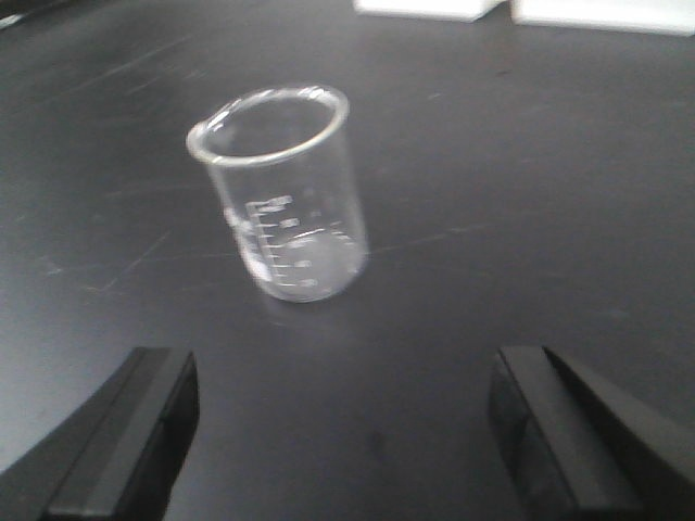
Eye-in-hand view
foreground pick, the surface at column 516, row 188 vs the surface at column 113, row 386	The surface at column 113, row 386.
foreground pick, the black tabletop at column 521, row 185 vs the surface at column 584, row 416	The surface at column 584, row 416.
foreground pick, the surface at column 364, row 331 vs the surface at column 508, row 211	The surface at column 364, row 331.
